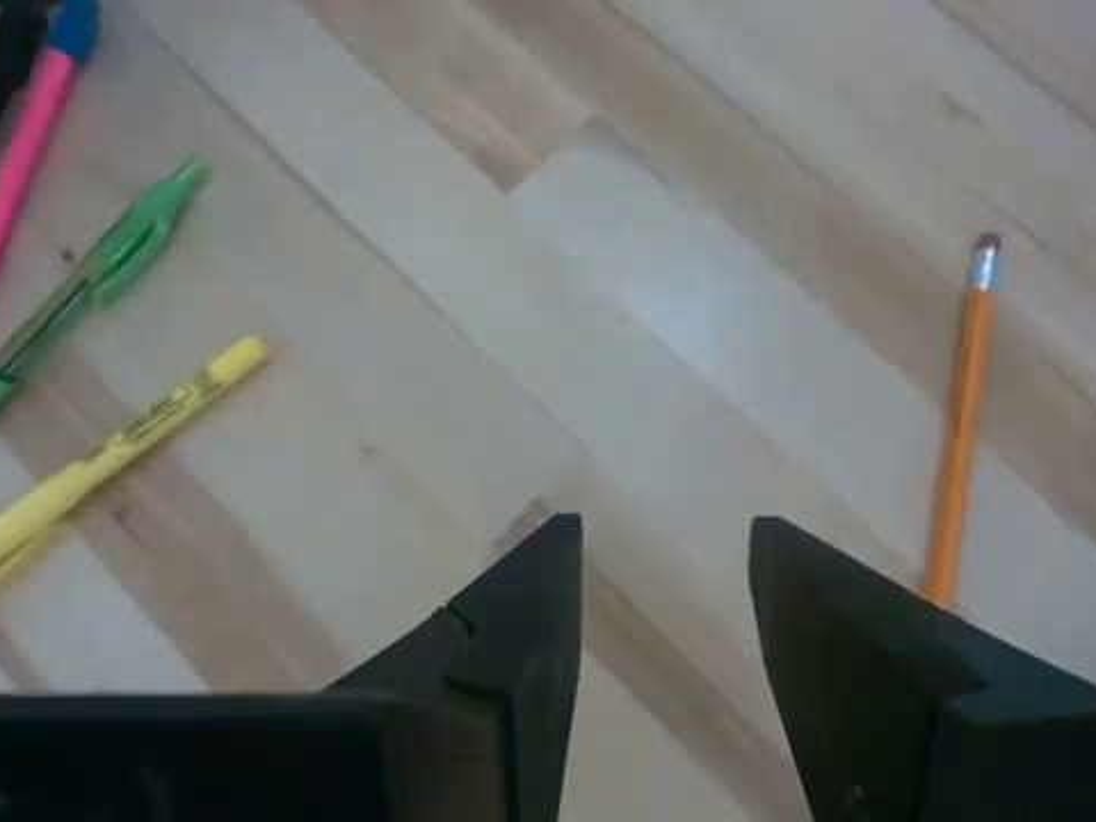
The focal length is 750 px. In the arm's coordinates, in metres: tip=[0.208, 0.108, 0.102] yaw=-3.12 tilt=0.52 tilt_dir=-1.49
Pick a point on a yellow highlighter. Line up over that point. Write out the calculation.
Yellow highlighter: pixel (10, 540)
Where the gripper would land: (644, 536)
Offset right in the image ≈ -0.198 m
Offset up in the image ≈ -0.002 m
Image right, in the arm's axes = (cos(yaw), sin(yaw)) = (cos(-3.12), sin(-3.12)) = (-1.000, -0.022)
Image up, in the arm's axes = (-sin(yaw), cos(yaw)) = (0.022, -1.000)
Move = offset right * image right + offset up * image up = -0.198 * (-1.000, -0.022) + (-0.002) * (0.022, -1.000) = (0.198, 0.006) m
New position = tip + move = (0.208, 0.108) + (0.198, 0.006) = (0.406, 0.114) m
Length of the move = sqrt(0.198^2 + 0.006^2) = 0.198 m
Lined up before the move (within 0.02 m)? 0.198 >= 0.02, so no
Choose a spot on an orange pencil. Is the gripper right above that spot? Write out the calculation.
Orange pencil: pixel (953, 487)
Where the gripper would land: (644, 536)
Offset right in the image ≈ 0.096 m
Offset up in the image ≈ 0.015 m
Image right, in the arm's axes = (cos(yaw), sin(yaw)) = (cos(-3.12), sin(-3.12)) = (-1.000, -0.022)
Image up, in the arm's axes = (-sin(yaw), cos(yaw)) = (0.022, -1.000)
Move = offset right * image right + offset up * image up = 0.096 * (-1.000, -0.022) + 0.015 * (0.022, -1.000) = (-0.096, -0.017) m
New position = tip + move = (0.208, 0.108) + (-0.096, -0.017) = (0.112, 0.091) m
Length of the move = sqrt((-0.096)^2 + (-0.017)^2) = 0.097 m
Lined up (within 0.02 m)? 0.097 >= 0.02, so no
